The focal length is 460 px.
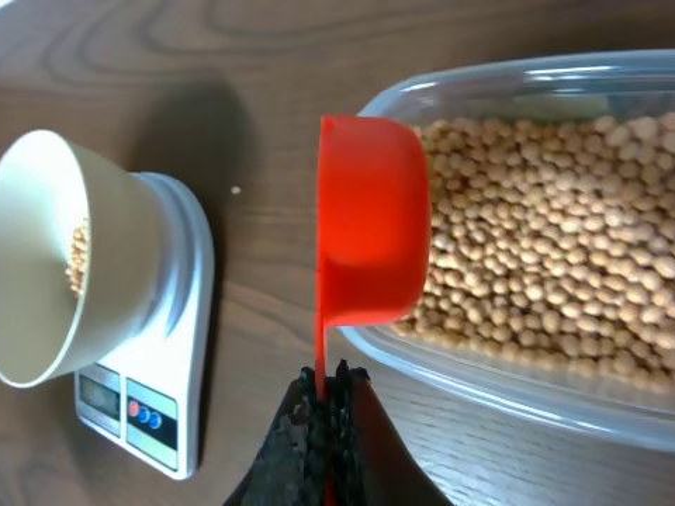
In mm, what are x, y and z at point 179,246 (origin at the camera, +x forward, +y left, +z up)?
(309, 109, 4)

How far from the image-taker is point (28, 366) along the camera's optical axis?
0.303m

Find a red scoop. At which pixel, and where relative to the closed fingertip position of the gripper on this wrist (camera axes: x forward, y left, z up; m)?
(371,224), offset (0.007, -0.012, 0.041)

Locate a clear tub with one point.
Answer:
(602, 394)

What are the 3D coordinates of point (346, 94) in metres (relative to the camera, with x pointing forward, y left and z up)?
(0.286, -0.005, 0.099)

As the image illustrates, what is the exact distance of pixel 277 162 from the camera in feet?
1.023

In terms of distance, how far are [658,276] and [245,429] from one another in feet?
0.839

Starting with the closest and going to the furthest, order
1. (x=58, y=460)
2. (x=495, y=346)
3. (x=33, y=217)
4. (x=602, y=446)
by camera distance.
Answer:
1. (x=495, y=346)
2. (x=602, y=446)
3. (x=33, y=217)
4. (x=58, y=460)

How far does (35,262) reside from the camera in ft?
1.165

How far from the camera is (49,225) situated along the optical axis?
0.357 meters

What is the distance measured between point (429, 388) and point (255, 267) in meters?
0.142

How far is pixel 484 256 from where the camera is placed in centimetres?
18.2

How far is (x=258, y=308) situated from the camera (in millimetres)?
312

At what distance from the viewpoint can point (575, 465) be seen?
0.679ft

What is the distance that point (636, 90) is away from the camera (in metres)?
0.150

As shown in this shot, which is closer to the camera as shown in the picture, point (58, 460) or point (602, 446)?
point (602, 446)

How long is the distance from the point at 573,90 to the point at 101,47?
0.458m

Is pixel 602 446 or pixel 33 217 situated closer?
pixel 602 446

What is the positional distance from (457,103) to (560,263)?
0.073 m
